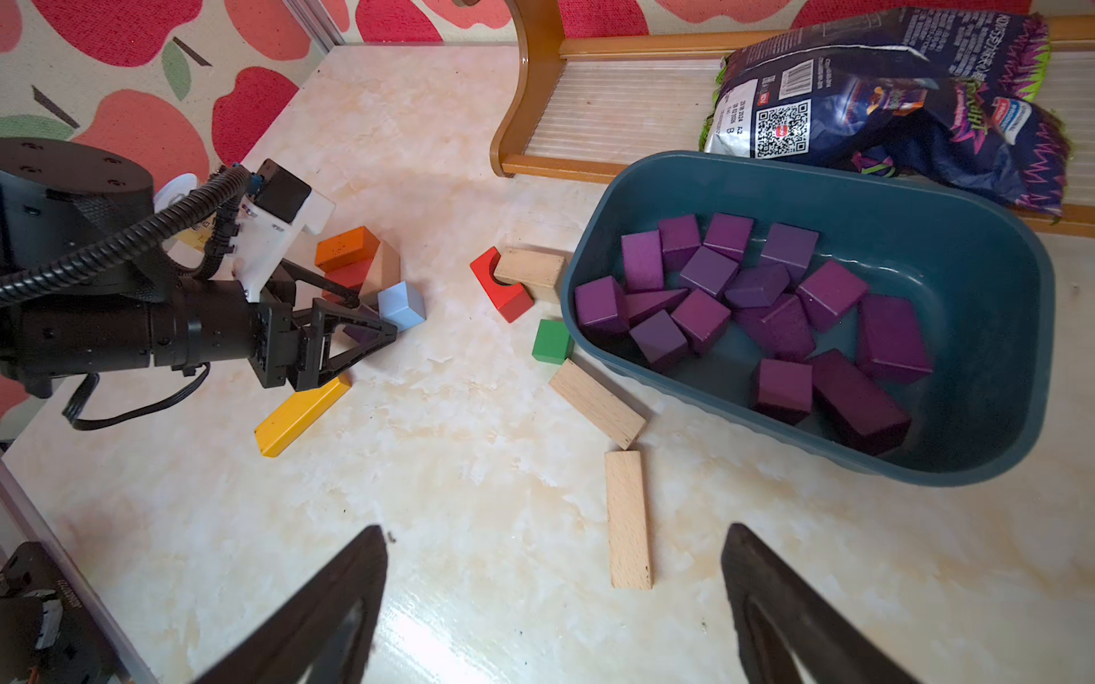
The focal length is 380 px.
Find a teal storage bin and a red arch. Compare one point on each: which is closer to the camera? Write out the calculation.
Teal storage bin: pixel (995, 354), depth ≈ 20.5 cm
Red arch: pixel (501, 290), depth ≈ 32.8 cm
Compare the depths: 20.5 < 32.8
Answer: teal storage bin
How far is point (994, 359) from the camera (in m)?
0.203
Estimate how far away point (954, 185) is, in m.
0.246
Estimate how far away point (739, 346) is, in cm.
28.1
